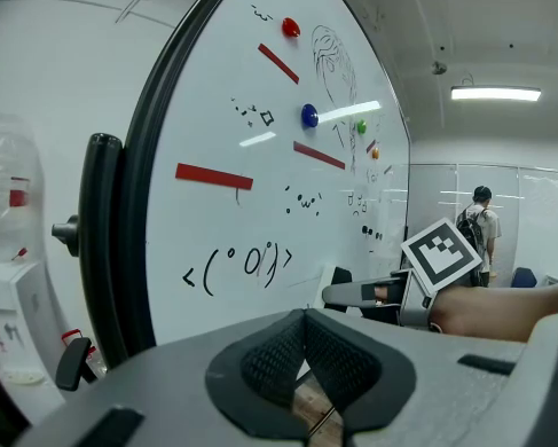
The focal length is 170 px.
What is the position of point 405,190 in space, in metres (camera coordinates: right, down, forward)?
(0.680, -0.183, 0.789)

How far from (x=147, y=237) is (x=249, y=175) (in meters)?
0.09

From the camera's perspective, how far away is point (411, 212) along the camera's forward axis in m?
2.42

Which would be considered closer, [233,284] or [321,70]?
[233,284]

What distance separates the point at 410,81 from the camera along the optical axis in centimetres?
161.4

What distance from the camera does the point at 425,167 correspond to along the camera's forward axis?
2276mm

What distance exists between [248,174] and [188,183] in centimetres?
5.3

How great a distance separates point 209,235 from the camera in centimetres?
13.3

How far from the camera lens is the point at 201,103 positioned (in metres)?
0.11

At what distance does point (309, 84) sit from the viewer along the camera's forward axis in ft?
0.64

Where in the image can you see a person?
(484, 224)

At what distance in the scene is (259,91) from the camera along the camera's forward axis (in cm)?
14.6

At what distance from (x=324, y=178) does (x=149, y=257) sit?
0.718 ft

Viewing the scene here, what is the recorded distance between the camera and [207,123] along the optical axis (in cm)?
12.1

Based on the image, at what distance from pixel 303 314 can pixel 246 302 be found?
84 mm

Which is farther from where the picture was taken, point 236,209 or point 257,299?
point 257,299

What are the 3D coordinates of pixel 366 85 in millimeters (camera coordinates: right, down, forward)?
(206, -347, 329)

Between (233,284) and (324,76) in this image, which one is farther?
(324,76)
